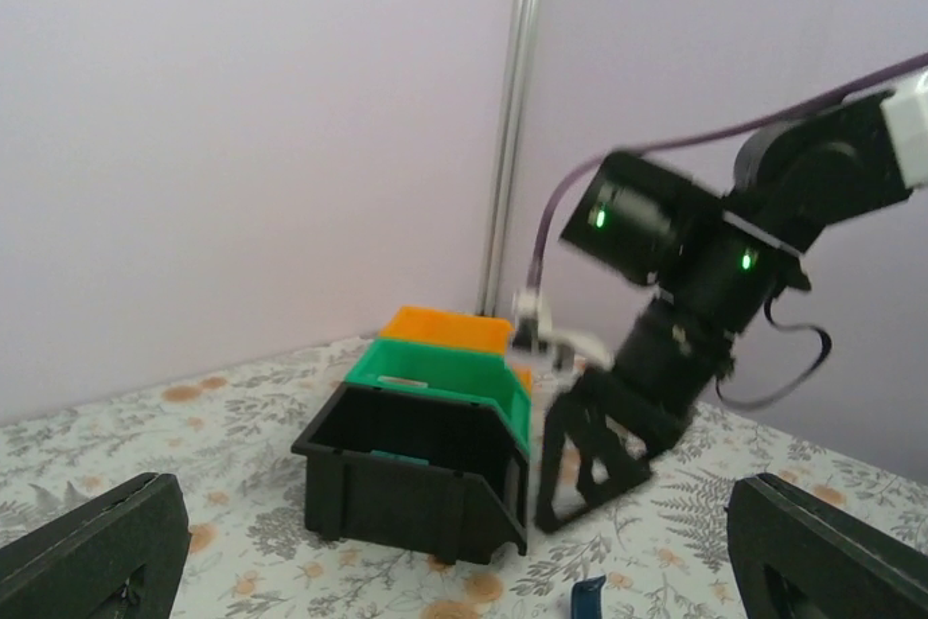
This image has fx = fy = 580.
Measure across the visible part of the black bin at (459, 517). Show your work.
True span ≈ 13.0 cm
Edges: (401, 546), (425, 396)
Span in pixels = √((425 - 401)² + (546 - 396)²) = 152 px
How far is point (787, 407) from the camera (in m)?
0.750
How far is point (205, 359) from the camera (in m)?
0.691
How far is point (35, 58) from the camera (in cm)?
49.1
